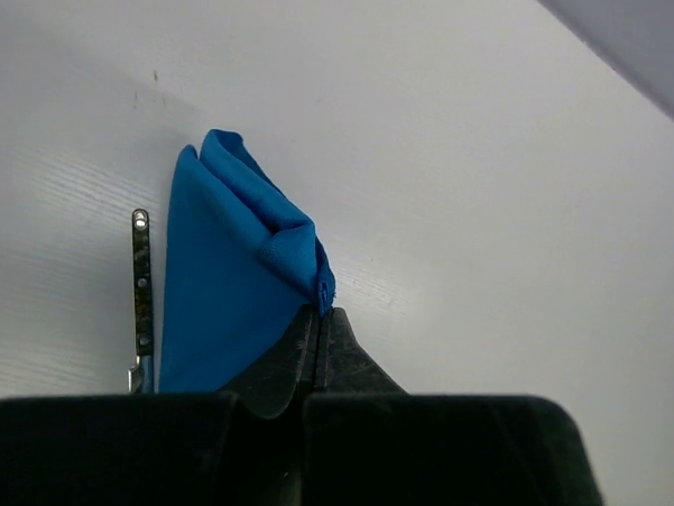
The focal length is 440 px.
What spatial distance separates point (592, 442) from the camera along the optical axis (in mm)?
584

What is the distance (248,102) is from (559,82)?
38.4cm

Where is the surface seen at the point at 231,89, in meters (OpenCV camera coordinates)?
(-0.088, -0.137, 0.372)

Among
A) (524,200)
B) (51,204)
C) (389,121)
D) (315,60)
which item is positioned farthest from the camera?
(524,200)

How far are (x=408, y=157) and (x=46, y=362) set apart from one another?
1.188 ft

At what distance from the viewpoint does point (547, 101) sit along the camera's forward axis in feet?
1.718

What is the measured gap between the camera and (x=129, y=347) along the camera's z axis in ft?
1.139

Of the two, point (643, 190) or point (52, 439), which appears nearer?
point (52, 439)

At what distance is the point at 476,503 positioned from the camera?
0.029 m

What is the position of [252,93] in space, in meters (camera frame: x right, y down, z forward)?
(-0.072, -0.136, 0.379)

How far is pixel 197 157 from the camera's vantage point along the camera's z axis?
1.160ft

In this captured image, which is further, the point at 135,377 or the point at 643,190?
the point at 643,190

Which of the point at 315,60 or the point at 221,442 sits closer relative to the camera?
the point at 221,442

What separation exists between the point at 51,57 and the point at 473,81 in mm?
390

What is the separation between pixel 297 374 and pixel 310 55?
372mm

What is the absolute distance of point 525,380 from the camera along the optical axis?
0.528 meters

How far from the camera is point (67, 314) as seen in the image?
0.330 meters

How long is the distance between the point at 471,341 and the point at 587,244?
8.58 inches

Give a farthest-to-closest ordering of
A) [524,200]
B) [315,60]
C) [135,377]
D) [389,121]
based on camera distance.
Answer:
[524,200], [389,121], [315,60], [135,377]

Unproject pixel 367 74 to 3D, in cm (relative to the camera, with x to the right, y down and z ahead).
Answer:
(2.9, -17.1, 42.3)

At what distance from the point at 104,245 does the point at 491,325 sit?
15.91 inches

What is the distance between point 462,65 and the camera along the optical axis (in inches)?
18.46

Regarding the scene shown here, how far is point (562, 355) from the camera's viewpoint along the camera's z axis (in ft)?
1.815
